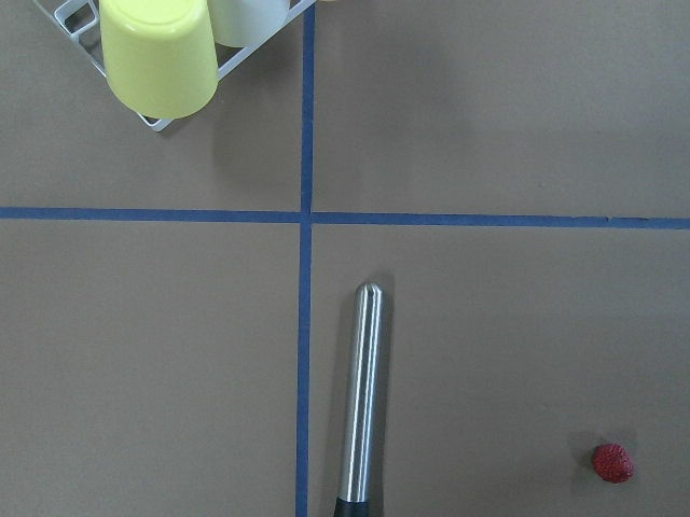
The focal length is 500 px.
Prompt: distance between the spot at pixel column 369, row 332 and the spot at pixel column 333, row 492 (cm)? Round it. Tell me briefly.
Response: approx 14 centimetres

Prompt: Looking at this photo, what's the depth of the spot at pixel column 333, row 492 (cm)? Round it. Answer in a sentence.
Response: It's 42 centimetres away.

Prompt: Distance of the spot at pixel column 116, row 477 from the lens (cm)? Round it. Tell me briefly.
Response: Roughly 41 centimetres.

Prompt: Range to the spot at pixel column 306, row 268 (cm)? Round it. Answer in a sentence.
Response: It's about 43 centimetres away.

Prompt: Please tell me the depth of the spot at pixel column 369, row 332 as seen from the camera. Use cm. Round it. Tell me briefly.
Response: Somewhere near 41 centimetres.

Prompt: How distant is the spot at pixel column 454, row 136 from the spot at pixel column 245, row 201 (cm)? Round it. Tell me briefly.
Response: Straight line: 19 centimetres.

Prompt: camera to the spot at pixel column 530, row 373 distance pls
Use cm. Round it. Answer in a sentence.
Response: I'd say 43 centimetres.

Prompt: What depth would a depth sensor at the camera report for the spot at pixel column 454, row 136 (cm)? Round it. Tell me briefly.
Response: 44 centimetres or so.

